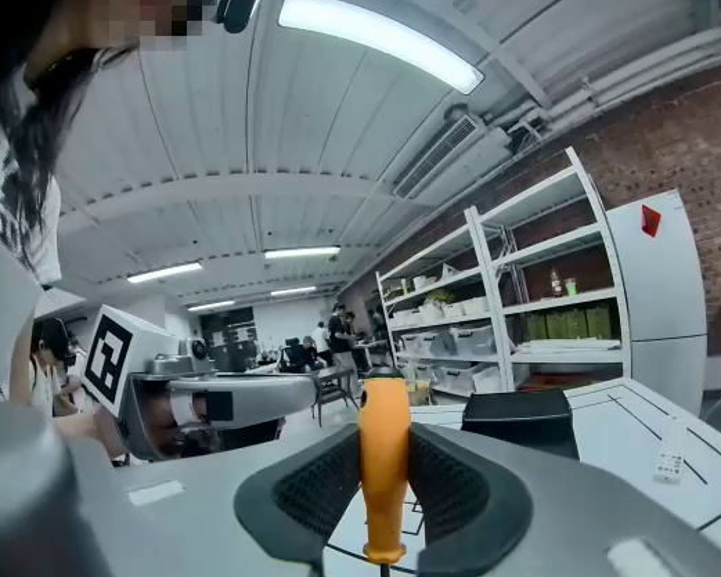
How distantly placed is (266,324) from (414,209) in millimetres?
4379

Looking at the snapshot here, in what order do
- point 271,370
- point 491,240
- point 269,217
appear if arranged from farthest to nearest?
point 271,370 → point 269,217 → point 491,240

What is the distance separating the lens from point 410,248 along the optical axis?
3.785 m

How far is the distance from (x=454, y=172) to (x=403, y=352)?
2513 mm

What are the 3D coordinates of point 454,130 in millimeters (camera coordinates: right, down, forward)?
(821, -1504, 1652)

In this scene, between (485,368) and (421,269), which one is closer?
(485,368)

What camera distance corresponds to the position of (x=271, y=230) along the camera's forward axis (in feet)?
10.983

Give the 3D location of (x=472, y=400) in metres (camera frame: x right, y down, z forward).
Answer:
(0.301, 0.298, 0.465)

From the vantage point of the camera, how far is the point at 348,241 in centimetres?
440.7

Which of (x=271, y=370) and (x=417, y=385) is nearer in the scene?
(x=417, y=385)

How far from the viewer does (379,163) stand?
7.779 ft

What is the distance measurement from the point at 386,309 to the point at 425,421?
302.7 centimetres

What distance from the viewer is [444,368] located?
7.146 feet

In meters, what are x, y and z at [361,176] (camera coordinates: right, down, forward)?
(-0.003, -1.415, 2.556)

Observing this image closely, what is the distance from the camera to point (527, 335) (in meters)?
1.800

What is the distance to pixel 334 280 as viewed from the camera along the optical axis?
5.710 meters

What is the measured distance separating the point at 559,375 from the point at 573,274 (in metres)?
0.982

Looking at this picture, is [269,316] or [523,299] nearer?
[523,299]

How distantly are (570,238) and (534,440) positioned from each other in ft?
4.741

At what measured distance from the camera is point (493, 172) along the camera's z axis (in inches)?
78.43

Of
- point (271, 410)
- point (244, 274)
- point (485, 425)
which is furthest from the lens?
point (244, 274)

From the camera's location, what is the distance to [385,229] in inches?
163.18

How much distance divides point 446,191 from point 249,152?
2.241 meters
